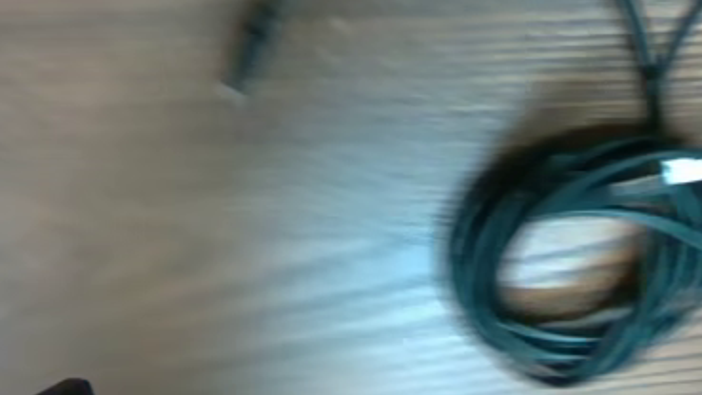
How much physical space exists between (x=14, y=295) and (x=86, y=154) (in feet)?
0.250

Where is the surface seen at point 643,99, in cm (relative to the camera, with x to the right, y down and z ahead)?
(9.8, -3.3, 19.7)

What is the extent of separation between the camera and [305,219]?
0.757ft

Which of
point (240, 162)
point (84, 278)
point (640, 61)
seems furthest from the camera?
point (84, 278)

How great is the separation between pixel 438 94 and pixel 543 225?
0.209 feet

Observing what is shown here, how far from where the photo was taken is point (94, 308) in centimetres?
25.9

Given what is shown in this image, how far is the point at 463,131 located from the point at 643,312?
0.339 feet

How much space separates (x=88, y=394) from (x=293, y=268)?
0.476ft

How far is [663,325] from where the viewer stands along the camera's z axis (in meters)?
0.235

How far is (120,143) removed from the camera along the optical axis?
0.223m

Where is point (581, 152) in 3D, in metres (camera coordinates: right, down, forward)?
(0.080, -0.015, 0.208)

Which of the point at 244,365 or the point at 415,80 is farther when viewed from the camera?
the point at 244,365

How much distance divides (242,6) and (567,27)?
102 millimetres

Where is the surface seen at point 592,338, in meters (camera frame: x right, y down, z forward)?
(0.098, 0.058, 0.243)

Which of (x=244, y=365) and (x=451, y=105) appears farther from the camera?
(x=244, y=365)

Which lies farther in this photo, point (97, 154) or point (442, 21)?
point (97, 154)

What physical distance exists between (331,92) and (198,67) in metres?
0.044

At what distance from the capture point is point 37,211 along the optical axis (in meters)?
0.240

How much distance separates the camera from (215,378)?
10.72 inches

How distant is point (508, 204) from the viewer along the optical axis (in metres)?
0.219

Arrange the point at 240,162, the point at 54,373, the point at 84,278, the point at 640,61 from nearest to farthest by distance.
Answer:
1. the point at 640,61
2. the point at 240,162
3. the point at 84,278
4. the point at 54,373

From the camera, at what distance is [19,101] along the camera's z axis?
0.219 m

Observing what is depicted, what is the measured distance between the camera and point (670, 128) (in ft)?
0.659
